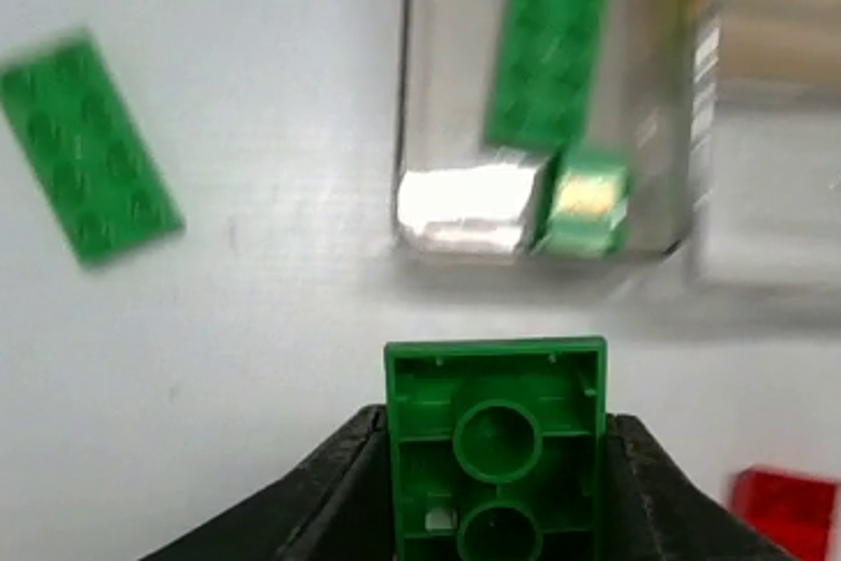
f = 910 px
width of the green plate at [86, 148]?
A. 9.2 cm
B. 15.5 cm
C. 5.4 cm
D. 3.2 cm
D. 3.2 cm
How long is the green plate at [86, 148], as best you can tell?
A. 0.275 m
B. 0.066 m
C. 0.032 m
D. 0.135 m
B. 0.066 m
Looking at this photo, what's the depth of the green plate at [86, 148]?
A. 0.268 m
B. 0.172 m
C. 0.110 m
A. 0.268 m
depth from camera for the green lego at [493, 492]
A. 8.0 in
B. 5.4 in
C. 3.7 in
B. 5.4 in
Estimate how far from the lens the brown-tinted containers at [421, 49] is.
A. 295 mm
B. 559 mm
A. 295 mm
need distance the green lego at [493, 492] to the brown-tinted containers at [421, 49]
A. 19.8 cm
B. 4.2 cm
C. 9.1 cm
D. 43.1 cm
A. 19.8 cm
